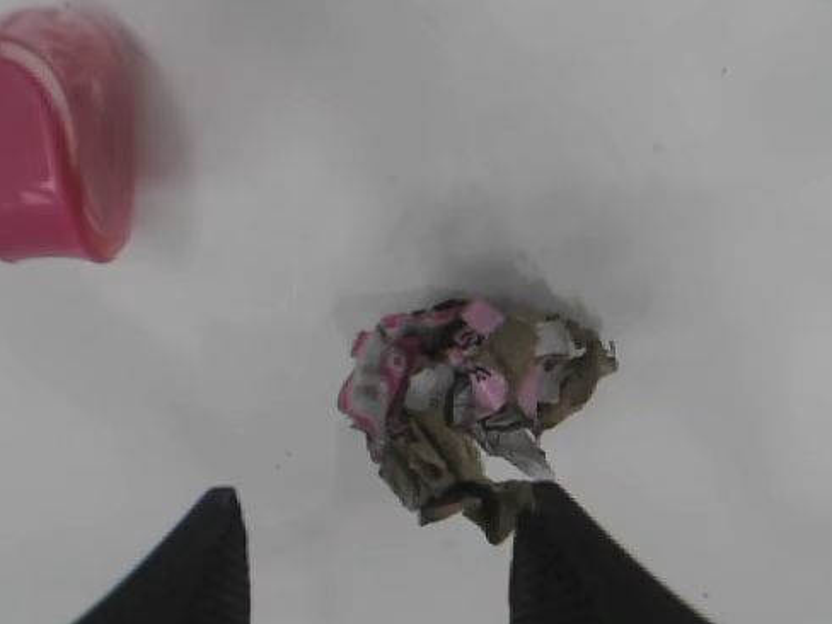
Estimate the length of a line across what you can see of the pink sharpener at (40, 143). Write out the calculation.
Real size ≈ 3.7 cm
Edge pixels: (40, 7), (40, 256)
Size in the image = 256 - 7 = 249 px
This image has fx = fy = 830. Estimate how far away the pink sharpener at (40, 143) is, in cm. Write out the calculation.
Distance = focal length · real size / size in the image = 830 · 3.7 / 249 = 12.3 cm
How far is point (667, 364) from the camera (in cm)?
17.3
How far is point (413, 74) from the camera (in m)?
0.152
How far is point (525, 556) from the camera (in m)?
0.109
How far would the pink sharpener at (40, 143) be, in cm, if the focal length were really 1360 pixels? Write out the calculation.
Distance = focal length · real size / size in the image = 1360 · 3.7 / 249 = 20.2 cm
